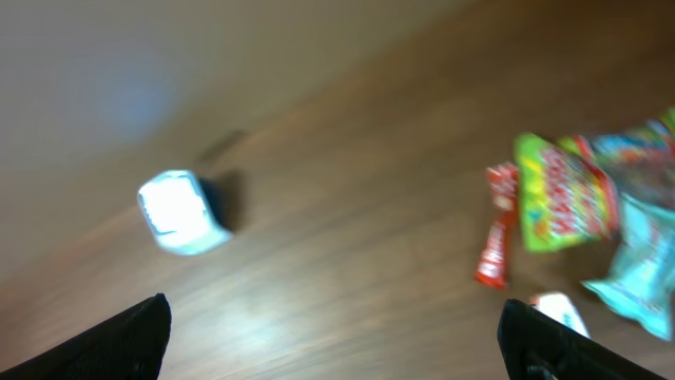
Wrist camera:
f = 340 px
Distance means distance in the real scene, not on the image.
> What's the spatial distance between pixel <496, 113> and pixel <662, 264>? Reply in plain English.
In the real scene, pixel <496, 113> and pixel <662, 264> are separated by 25.2 cm, point to point.
> In the actual world, pixel <482, 25> is how far from pixel <625, 280>? Reply in plain English.
Going straight from pixel <482, 25> to pixel <625, 280> covers 39.8 cm.
> Pixel <496, 113> closer than 20 cm to the lens? Answer yes or no.
no
> Under 20 cm from the camera, pixel <625, 280>? Answer yes or no.
no
> What's the z-distance of pixel <482, 25> from the camera? Reply in plain English.
Seen from the camera, pixel <482, 25> lies at a depth of 52.8 cm.
> Between pixel <592, 287> and pixel <291, 21>, how much farther out is the latter? Reply in plain English.
Seen from the camera, pixel <291, 21> lies further off than pixel <592, 287> by about 10.1 cm.
